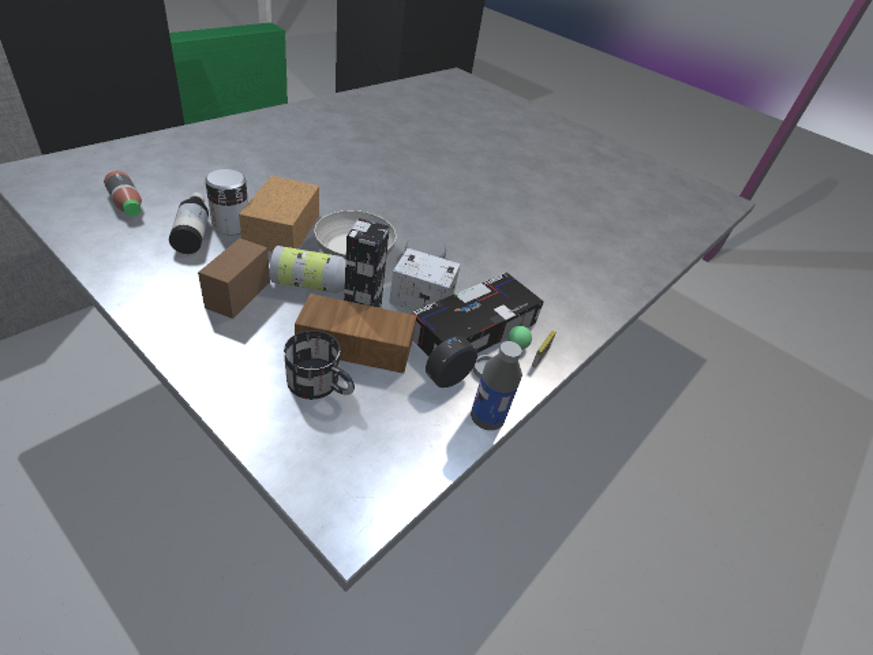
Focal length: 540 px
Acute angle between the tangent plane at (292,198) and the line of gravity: 90 degrees
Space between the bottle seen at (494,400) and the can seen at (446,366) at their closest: 47 millimetres
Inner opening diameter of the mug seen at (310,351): 79 millimetres
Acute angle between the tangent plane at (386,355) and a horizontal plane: 90 degrees
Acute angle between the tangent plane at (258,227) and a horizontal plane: 90 degrees
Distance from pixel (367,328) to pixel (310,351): 98 millimetres
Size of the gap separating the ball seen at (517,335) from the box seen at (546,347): 21 millimetres
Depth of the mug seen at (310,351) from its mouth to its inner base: 63 millimetres
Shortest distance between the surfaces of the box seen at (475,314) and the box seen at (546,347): 52 millimetres
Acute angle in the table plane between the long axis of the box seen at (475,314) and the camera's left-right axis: 39 degrees
